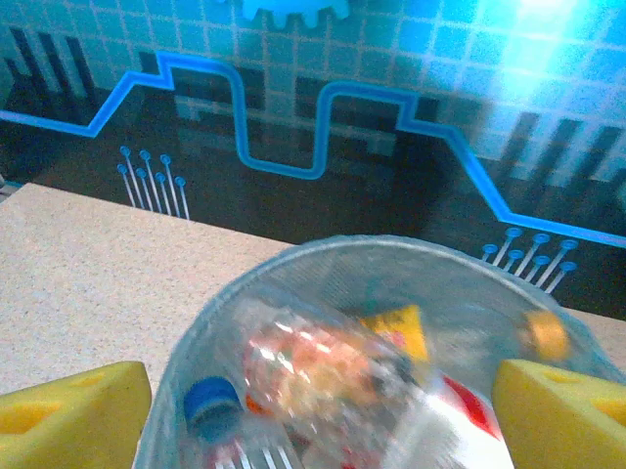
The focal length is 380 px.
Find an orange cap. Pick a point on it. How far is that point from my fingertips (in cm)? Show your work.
Where the fingertips would meet: at (320, 380), depth ≈ 9.3 cm
Orange cap: at (545, 335), depth ≈ 22.9 cm
Forward = object depth − fingertip depth = 22.9 − 9.3 = 13.6 cm
Right of the fingertips ≈ 13.8 cm
Down from the fingertips ≈ 2.4 cm
Distance = √(forward² + right² + down²) = √(13.6² + 13.8² + 2.4²) = 19.5 cm
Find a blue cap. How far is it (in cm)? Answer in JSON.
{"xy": [210, 405], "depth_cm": 20.7}
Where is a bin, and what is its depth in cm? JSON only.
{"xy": [391, 250], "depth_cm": 28.1}
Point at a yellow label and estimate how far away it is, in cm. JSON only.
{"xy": [400, 329], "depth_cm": 23.7}
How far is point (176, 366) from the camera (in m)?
0.211
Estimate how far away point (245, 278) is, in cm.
25.5
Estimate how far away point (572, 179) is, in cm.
45.8
